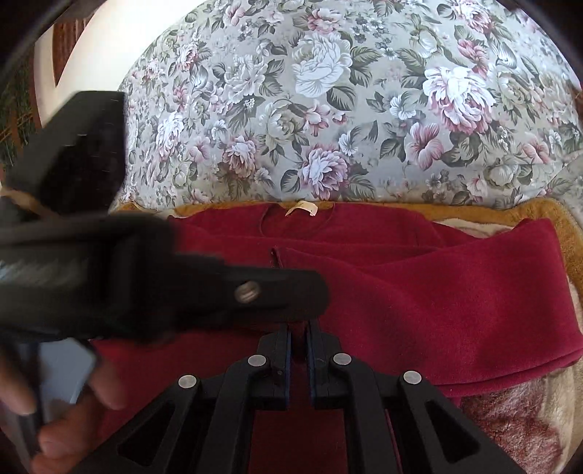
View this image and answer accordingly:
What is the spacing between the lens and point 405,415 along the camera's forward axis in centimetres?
4.7

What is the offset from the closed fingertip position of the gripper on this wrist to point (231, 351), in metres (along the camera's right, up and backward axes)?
(-0.042, -0.025, -0.007)

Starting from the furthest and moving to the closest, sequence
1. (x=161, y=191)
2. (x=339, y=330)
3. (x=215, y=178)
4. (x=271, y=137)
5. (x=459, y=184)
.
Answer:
(x=161, y=191) → (x=215, y=178) → (x=271, y=137) → (x=459, y=184) → (x=339, y=330)

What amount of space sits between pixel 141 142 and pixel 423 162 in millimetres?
693

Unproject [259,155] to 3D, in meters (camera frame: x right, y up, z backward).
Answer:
(-0.057, 0.175, -0.352)

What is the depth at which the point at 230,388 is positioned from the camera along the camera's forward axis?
6.0cm

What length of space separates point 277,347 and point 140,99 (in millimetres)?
756

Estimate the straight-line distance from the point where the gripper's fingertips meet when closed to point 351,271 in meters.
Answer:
0.046

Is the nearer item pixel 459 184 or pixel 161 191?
pixel 459 184

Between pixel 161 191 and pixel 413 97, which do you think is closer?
pixel 413 97

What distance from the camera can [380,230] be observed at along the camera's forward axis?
22.5 cm

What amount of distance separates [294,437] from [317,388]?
0.058 meters

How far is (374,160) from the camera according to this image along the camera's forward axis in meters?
0.285

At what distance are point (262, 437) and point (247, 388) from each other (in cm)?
6.3

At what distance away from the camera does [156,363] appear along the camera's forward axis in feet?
0.400

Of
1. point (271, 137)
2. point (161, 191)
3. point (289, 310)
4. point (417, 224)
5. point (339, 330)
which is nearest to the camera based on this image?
point (289, 310)

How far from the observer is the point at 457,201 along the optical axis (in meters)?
0.255

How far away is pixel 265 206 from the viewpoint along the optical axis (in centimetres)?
33.8

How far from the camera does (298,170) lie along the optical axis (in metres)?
0.337

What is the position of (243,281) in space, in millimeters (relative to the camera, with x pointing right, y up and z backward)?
(-13, -6, -60)

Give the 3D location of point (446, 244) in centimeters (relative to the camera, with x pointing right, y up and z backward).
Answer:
(14.3, 1.3, -17.5)

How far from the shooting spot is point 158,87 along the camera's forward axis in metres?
0.387

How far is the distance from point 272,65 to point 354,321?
424mm

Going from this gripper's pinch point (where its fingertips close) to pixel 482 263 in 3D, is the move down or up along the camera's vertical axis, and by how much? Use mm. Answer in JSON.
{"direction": "up", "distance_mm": 33}

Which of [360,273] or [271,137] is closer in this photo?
[360,273]

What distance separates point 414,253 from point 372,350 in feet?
0.297

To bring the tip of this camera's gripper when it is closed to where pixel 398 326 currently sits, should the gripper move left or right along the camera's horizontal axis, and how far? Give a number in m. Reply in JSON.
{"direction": "right", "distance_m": 0.056}
